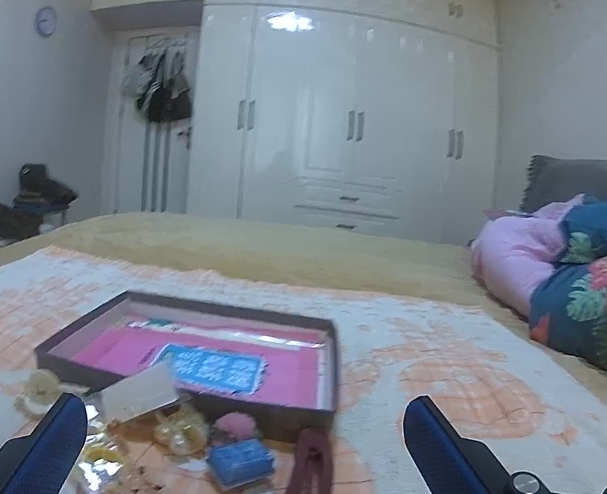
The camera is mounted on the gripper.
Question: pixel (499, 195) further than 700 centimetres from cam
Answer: no

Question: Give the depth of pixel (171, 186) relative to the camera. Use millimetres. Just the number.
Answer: 3303

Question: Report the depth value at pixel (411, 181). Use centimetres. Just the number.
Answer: 284.4

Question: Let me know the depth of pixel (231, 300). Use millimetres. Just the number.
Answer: 637

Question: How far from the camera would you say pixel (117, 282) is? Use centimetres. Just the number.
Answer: 65.9

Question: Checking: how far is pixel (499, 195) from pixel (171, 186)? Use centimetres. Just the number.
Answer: 273.9

